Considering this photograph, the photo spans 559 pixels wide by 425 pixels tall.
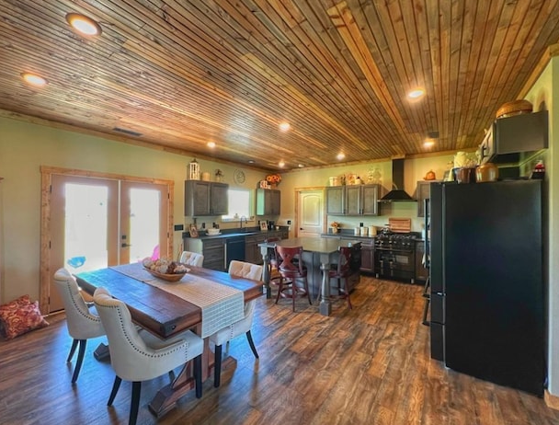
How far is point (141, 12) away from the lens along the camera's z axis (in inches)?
59.3

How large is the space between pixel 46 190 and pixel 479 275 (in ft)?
17.4

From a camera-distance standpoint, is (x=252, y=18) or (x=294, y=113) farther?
(x=294, y=113)

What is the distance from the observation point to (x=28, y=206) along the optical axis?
10.7 ft

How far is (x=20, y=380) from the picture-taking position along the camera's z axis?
2.15 meters

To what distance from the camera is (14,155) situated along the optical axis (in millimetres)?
3144

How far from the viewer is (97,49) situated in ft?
6.14

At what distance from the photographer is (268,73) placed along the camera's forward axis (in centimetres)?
219

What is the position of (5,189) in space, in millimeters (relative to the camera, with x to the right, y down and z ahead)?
(-3502, -302, 3077)

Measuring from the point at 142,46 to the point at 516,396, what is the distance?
13.5ft

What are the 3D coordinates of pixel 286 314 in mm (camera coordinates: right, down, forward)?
(99, 1481, 3588)

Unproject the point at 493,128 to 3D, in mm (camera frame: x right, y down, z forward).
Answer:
(1952, -771, 2230)

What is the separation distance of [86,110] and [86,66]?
1265 mm

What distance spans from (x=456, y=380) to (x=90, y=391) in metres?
3.19

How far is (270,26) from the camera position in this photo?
1.62 metres

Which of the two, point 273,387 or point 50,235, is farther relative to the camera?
point 50,235

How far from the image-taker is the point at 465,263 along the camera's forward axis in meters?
2.31

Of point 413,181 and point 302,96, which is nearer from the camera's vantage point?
point 302,96

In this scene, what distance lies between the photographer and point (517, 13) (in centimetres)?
152

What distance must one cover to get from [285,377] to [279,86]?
9.10 feet

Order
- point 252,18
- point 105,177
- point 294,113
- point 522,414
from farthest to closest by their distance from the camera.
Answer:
point 105,177
point 294,113
point 522,414
point 252,18

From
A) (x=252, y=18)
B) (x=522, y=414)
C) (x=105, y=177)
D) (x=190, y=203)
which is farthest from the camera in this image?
(x=190, y=203)

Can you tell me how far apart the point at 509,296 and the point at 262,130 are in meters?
3.44
